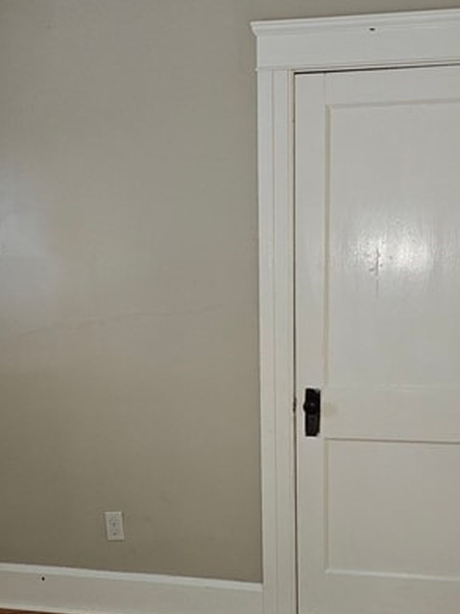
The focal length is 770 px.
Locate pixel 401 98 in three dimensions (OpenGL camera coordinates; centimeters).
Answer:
(57, 69, -265)

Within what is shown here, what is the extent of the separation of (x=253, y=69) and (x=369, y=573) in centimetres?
186

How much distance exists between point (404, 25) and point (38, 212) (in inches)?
57.0

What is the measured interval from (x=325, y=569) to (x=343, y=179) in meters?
1.44

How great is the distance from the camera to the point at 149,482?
116 inches

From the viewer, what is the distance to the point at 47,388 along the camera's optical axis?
302cm

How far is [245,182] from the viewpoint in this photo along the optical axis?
109 inches

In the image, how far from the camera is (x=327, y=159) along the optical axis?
272 centimetres

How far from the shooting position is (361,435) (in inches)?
109

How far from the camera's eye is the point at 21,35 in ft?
9.57

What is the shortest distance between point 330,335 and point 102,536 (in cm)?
121

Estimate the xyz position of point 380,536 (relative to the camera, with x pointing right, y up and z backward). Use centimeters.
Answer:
(56, -85, -279)

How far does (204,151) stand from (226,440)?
1.05 m

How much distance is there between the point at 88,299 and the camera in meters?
2.95

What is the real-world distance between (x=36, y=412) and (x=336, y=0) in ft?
6.09

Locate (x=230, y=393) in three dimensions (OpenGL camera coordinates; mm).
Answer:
(0, -324, -2854)

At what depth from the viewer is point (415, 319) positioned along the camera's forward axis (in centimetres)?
270

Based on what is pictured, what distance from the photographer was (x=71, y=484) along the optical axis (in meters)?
3.03
